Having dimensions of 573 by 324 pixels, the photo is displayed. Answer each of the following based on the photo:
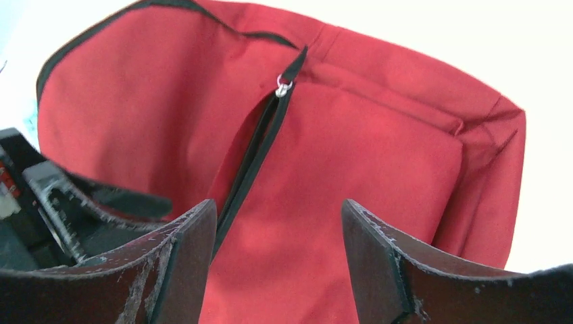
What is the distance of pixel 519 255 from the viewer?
0.879 ft

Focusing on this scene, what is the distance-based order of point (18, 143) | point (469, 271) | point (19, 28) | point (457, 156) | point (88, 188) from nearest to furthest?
1. point (469, 271)
2. point (18, 143)
3. point (88, 188)
4. point (457, 156)
5. point (19, 28)

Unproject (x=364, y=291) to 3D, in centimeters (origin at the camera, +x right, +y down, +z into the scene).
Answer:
(2.9, 4.7, 10.7)

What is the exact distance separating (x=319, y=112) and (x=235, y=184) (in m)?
0.091

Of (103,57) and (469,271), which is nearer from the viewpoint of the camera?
(469,271)

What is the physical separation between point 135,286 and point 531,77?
0.362 metres

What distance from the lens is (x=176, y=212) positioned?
258mm

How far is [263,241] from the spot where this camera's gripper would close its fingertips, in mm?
94

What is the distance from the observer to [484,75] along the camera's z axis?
0.288 m

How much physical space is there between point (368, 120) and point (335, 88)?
39 mm

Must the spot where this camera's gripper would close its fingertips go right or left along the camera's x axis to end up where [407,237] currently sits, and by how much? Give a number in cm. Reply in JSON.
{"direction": "right", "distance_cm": 4.3}

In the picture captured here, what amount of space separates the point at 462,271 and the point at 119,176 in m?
0.258

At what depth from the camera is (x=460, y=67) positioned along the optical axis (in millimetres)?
294

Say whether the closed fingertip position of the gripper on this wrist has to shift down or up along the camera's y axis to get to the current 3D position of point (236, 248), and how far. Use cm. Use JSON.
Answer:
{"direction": "down", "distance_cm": 4.7}

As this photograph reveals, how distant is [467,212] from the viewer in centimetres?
21.2

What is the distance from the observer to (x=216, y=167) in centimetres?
25.1

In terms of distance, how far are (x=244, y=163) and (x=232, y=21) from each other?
0.457ft

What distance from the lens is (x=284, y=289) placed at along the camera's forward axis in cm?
22.7

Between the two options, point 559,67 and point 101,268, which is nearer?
point 101,268

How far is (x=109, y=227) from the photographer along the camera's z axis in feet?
0.501

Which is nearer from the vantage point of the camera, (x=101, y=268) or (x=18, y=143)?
(x=101, y=268)

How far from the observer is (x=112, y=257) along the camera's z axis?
0.075 m

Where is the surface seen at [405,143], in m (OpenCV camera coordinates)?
(0.095, -0.016, 0.232)

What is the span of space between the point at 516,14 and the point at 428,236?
247 mm

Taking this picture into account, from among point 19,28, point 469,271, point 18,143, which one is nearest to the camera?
point 469,271

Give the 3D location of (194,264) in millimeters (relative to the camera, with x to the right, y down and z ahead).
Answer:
(-35, 38, 109)

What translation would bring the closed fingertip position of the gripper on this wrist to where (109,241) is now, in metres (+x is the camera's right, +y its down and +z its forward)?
(-0.090, 0.020, 0.004)
